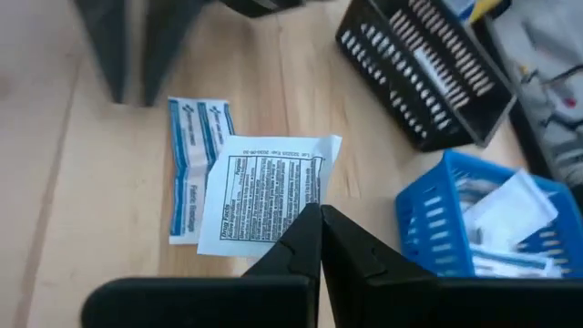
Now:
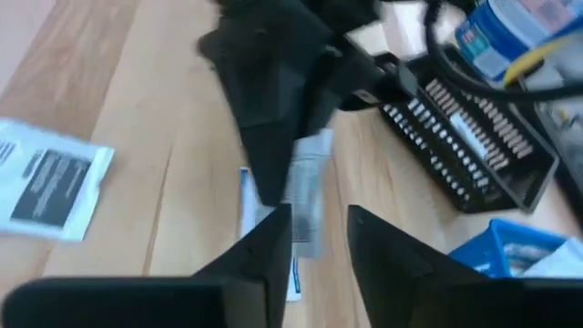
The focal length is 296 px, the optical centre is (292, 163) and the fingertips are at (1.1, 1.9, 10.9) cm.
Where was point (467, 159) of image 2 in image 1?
[426, 92]
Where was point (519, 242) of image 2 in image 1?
[471, 177]
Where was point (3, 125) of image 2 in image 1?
out of view
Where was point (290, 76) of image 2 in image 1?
out of view
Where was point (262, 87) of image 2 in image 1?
out of view
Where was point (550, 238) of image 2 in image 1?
[501, 170]
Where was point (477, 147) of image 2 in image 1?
[439, 83]
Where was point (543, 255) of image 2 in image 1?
[492, 188]
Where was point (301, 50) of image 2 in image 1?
out of view
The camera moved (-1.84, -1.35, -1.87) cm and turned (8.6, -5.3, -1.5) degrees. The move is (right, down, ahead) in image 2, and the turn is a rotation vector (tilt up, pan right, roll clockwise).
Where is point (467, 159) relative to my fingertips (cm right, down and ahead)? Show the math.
In image 1: (426, 92)
Lens distortion: small
Without the rotation = (426, 92) rotated by (-8.6, 5.3, 1.5) degrees = (458, 139)
Disparity in y = 139 - 159 = -20 px
Pixels from centre = 139 - 163 = -24 px
Depth = (focal length * move down - pixels from centre * move ahead) / disparity = (296 * (-1.35) - (-24) * (-1.87)) / (-20) = (-399.6 - 44.88) / (-20) = -444.48 / (-20) = 22.2 cm
Right of the camera ~ 13.3 cm
Down from the camera ~ -0.3 cm
Offset = (right, down, depth) - fingertips = (13.3, -0.3, 22.2) - (1.1, 1.9, 10.9) = (12.2, -2.2, 11.3) cm
If I closed now, would that point be between the fingertips? no
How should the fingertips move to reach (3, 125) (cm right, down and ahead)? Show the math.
In image 1: out of view, so can't triangulate
Estimated depth ~ 14.8 cm
Right of the camera ~ -14.6 cm
Down from the camera ~ -1.9 cm
Offset = (right, down, depth) - fingertips = (-14.6, -1.9, 14.8) - (1.1, 1.9, 10.9) = (-15.7, -3.8, 3.9) cm
If I closed now, would that point be between the fingertips? no
